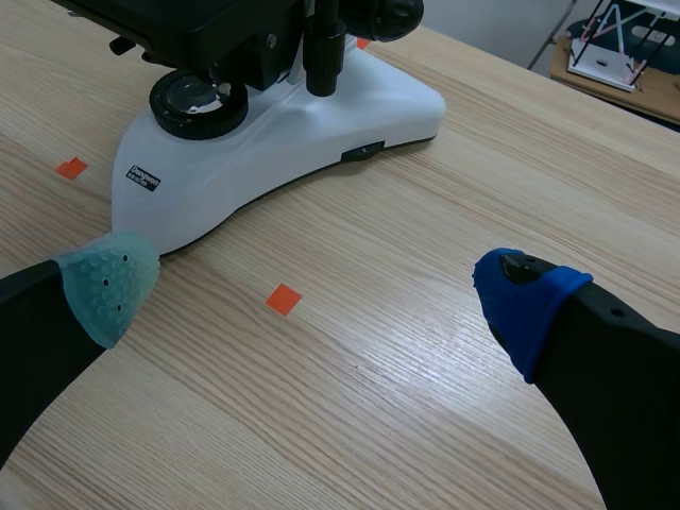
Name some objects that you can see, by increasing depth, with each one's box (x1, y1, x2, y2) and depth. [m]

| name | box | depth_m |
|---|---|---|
| white and black microscope | [54, 0, 445, 254] | 0.301 |
| orange tape square | [266, 284, 302, 316] | 0.303 |
| orange tape square | [54, 157, 88, 180] | 0.341 |
| white metal stand | [567, 0, 680, 91] | 0.982 |

